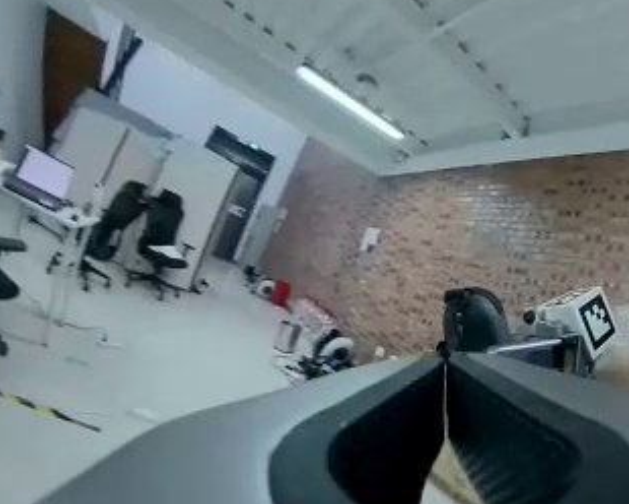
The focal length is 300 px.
The z-distance from the camera to the spot at (425,59) is 2.18 meters.
The distance between the lens and the spot at (565,5) is 1.01 meters.
The spot at (189,175) has a depth from the camera of 4.23 meters.
Looking through the camera, the spot at (313,350) is about 3.66 meters away.
The depth of the spot at (226,332) is 3.58 meters.
The spot at (429,64) appears at a camera distance of 2.19 meters.
Looking through the camera, the spot at (258,340) is about 3.69 meters away.
